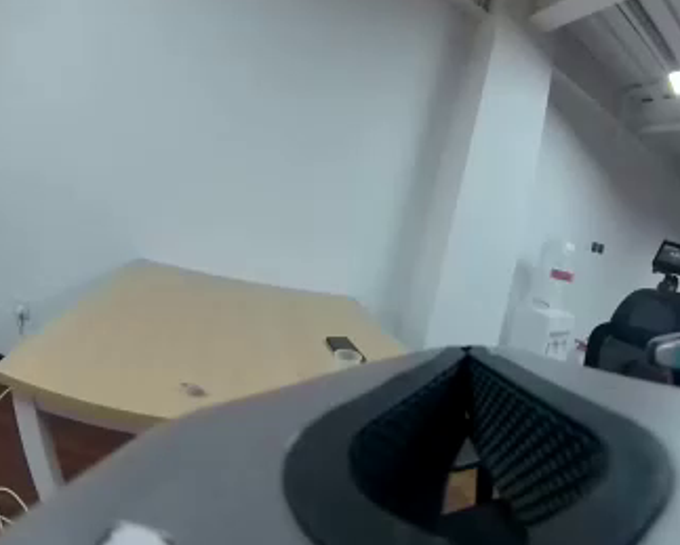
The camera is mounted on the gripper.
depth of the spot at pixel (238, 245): 5 ft
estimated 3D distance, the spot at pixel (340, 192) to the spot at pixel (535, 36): 5 ft
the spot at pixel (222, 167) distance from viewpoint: 4 ft
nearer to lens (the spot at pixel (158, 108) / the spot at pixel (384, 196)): The spot at pixel (158, 108)
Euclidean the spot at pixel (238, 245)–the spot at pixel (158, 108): 2 ft
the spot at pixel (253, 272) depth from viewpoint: 5 ft
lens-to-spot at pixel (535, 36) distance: 4 ft
